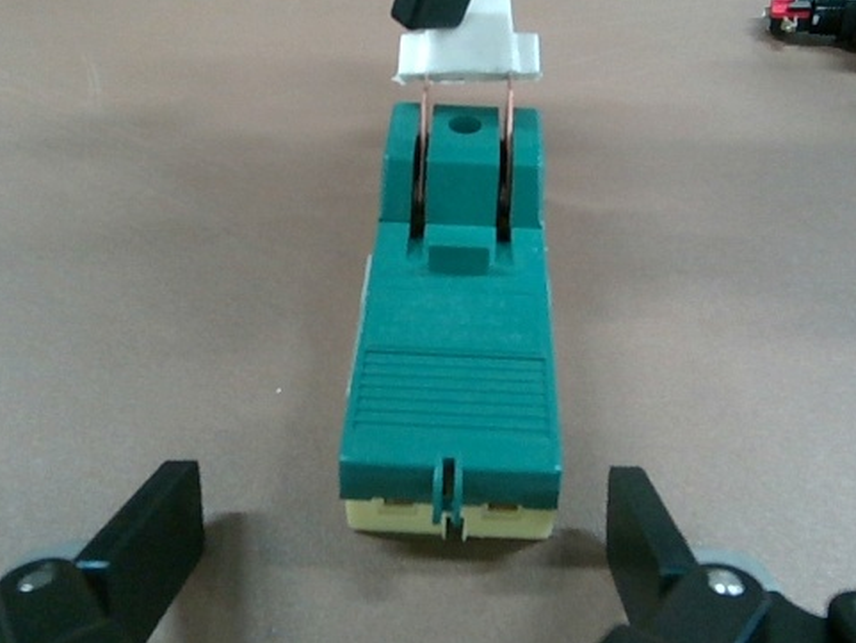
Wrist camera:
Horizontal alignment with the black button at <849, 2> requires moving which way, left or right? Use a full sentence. The lateral correction needed for the black button at <849, 2> is to the right.
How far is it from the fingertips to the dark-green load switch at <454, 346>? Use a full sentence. Measured from the fingertips, the dark-green load switch at <454, 346> is 4.6 cm away.
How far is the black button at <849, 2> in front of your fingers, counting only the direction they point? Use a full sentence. Looking down the gripper's axis, the fingertips are behind the black button at <849, 2> by 17.1 cm.
